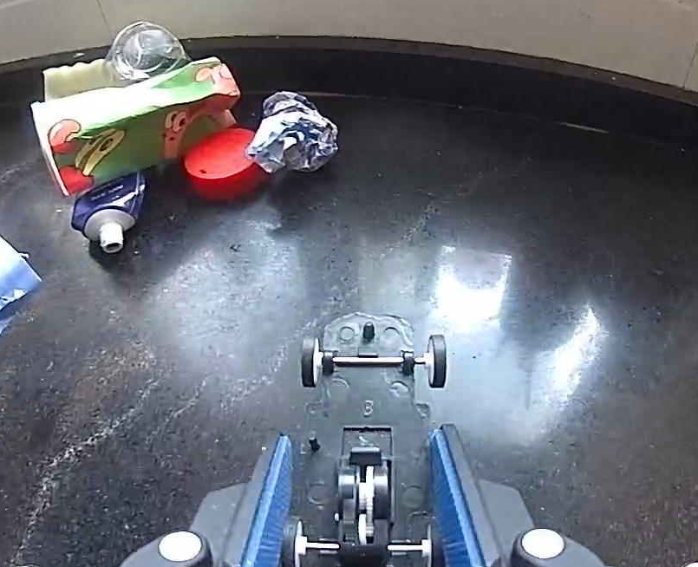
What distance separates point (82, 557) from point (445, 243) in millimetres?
239

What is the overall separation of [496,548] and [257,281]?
0.220m

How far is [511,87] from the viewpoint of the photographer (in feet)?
1.095

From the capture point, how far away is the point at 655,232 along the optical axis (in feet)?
0.914

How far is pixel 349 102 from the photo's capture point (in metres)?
0.368

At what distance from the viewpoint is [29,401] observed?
240 millimetres

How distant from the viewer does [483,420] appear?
22.1 centimetres

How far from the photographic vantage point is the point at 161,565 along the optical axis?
67 mm

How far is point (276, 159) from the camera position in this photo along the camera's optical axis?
0.949ft

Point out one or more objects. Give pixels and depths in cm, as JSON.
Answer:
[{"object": "small black toy car chassis", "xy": [370, 441], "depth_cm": 12.2}, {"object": "green printed carton", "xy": [133, 129], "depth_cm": 29.1}, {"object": "dark countertop", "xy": [619, 267], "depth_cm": 26.5}, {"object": "red round lid", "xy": [225, 164], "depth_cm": 31.0}, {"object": "small crumpled paper ball", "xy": [293, 143], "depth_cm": 28.9}, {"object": "purple squeezed tube", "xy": [112, 211], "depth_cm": 28.2}]

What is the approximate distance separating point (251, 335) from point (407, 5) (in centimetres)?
23.8

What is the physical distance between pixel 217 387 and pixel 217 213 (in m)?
0.114

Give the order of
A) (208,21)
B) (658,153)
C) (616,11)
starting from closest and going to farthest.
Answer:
(616,11) → (658,153) → (208,21)

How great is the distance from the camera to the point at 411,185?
31.0cm

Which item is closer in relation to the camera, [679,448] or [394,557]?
[394,557]

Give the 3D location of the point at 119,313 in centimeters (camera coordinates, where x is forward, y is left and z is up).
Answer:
(27.0, 12.5, -1.5)

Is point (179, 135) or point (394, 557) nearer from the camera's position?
point (394, 557)

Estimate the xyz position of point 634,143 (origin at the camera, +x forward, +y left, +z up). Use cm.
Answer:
(32.8, -20.0, 10.2)
